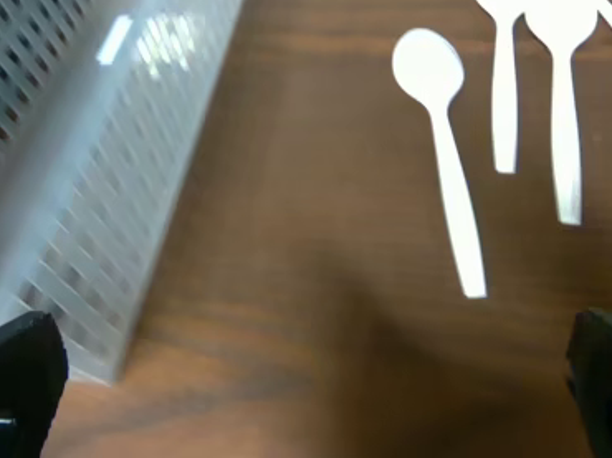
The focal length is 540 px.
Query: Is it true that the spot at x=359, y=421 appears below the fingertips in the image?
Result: yes
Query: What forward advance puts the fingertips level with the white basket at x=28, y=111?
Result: 0.226m
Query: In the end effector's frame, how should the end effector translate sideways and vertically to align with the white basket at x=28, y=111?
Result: 0.165m to the left, 0.035m down
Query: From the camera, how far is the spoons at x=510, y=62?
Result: 0.295m
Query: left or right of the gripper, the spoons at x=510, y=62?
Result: right
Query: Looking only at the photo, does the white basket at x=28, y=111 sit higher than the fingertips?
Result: yes
